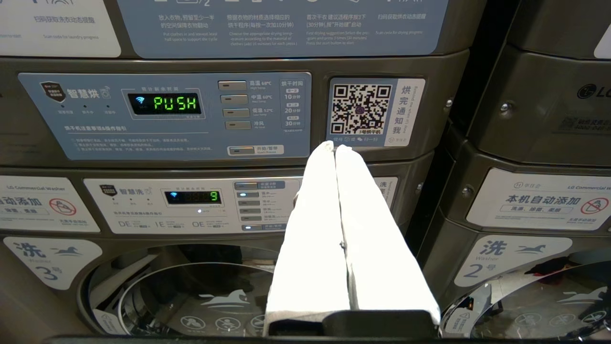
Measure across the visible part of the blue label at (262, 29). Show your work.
Actual size ~ 28.1 cm
Endpoints: (127, 29), (440, 29)
Size in the image = 440 - 127 = 313 px
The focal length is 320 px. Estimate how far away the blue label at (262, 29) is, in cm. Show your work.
Depth = focal length * actual size / size in the image = 320 * 28.1 / 313 = 28.7 cm
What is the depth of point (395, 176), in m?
0.410
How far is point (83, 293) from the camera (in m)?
0.576
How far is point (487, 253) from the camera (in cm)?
51.2
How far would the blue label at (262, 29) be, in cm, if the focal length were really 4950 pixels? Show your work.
Depth = focal length * actual size / size in the image = 4950 * 28.1 / 313 = 444.4 cm
